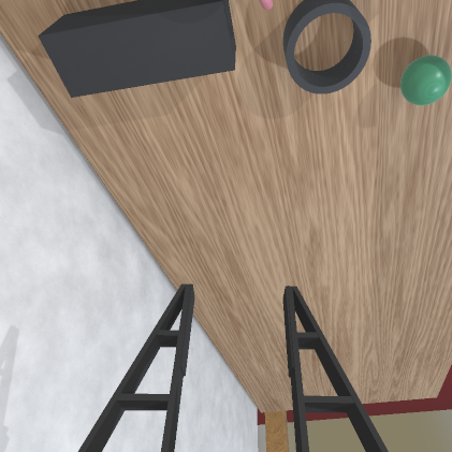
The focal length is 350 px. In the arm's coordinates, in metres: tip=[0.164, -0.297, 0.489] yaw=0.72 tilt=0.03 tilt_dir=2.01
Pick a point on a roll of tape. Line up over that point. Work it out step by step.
Roll of tape: at (347, 63)
Spot straight below the gripper: (242, 5)
Offset right in the image ≈ 0.129 m
Offset up in the image ≈ -0.051 m
Image right, in the arm's axes = (cos(yaw), sin(yaw)) = (cos(0.72), sin(0.72)) = (0.752, 0.659)
Image up, in the arm's axes = (-sin(yaw), cos(yaw)) = (-0.659, 0.752)
Move = offset right · image right + offset up · image up = 0.129 · (0.752, 0.659) + (-0.051) · (-0.659, 0.752) = (0.131, 0.047) m
Target = tip + move = (0.164, -0.297) + (0.131, 0.047) = (0.295, -0.250) m
Distance to move = √(0.131² + 0.047²) = 0.139 m
Lined up before moving (within 0.02 m)? 0.139 ≥ 0.02, so no
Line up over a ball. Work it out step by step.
Ball: at (425, 79)
Spot straight below the gripper: (242, 5)
Offset right in the image ≈ 0.216 m
Offset up in the image ≈ -0.055 m
Image right, in the arm's axes = (cos(yaw), sin(yaw)) = (cos(0.72), sin(0.72)) = (0.752, 0.659)
Image up, in the arm's axes = (-sin(yaw), cos(yaw)) = (-0.659, 0.752)
Move = offset right · image right + offset up · image up = 0.216 · (0.752, 0.659) + (-0.055) · (-0.659, 0.752) = (0.199, 0.101) m
Target = tip + move = (0.164, -0.297) + (0.199, 0.101) = (0.363, -0.196) m
Distance to move = √(0.199² + 0.101²) = 0.223 m
Lined up before moving (within 0.02 m)? 0.223 ≥ 0.02, so no
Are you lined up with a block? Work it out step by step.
Block: at (143, 42)
Spot straight below the gripper: (242, 5)
Offset right in the image ≈ -0.100 m
Offset up in the image ≈ -0.019 m
Image right, in the arm's axes = (cos(yaw), sin(yaw)) = (cos(0.72), sin(0.72)) = (0.752, 0.659)
Image up, in the arm's axes = (-sin(yaw), cos(yaw)) = (-0.659, 0.752)
Move = offset right · image right + offset up · image up = -0.100 · (0.752, 0.659) + (-0.019) · (-0.659, 0.752) = (-0.063, -0.080) m
Target = tip + move = (0.164, -0.297) + (-0.063, -0.080) = (0.101, -0.377) m
Distance to move = √((-0.063)² + (-0.080)²) = 0.102 m
Lined up (within 0.02 m)? 0.102 ≥ 0.02, so no
